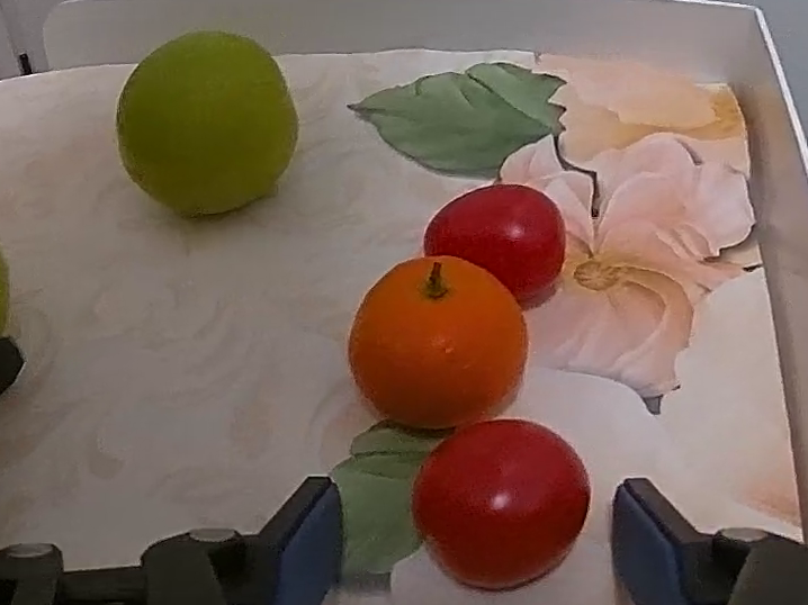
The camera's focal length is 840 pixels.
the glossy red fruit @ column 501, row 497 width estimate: 0.032 m.
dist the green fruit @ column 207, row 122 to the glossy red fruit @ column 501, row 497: 0.133 m.
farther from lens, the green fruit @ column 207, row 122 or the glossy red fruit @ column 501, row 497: The green fruit.
